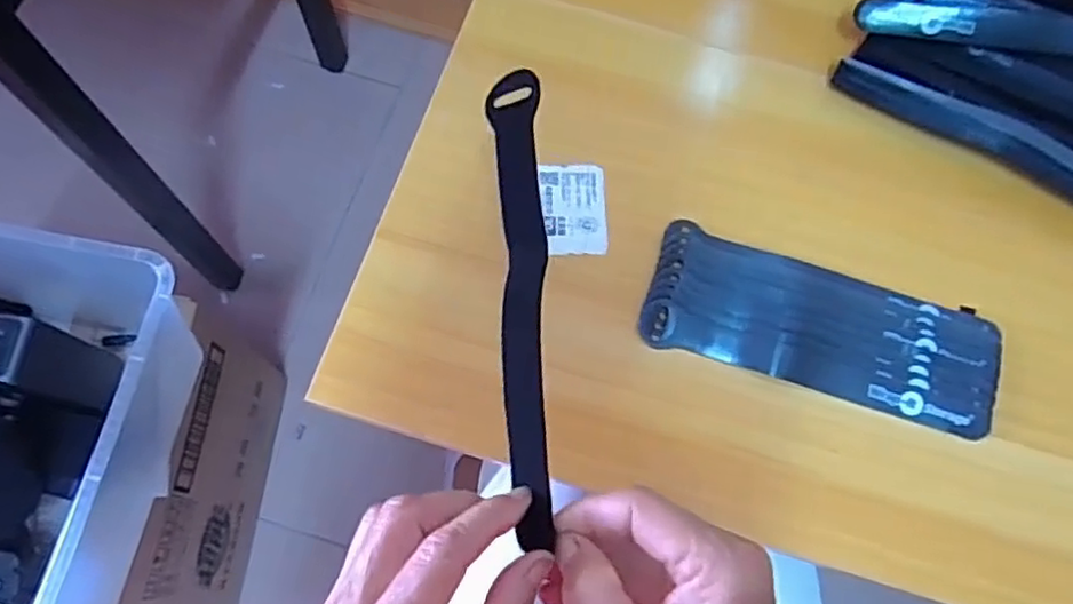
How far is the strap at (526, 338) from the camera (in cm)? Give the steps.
Opposite edges: (511, 72), (538, 551)
Physical size ≈ 19.4 cm
Size in pixels = √((538 - 511)² + (551 - 72)²) = 480 px
Focal length ≈ 740 px
Distance = focal length × physical size / size in pixels = 740 × 19.4 / 480 = 29.9 cm
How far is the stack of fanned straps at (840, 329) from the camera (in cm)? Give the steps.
Opposite edges: (651, 280), (997, 385)
Physical size ≈ 20.8 cm
Size in pixels = √((997 - 651)² + (385 - 280)²) = 362 px
Distance = focal length × physical size / size in pixels = 740 × 20.8 / 362 = 42.5 cm
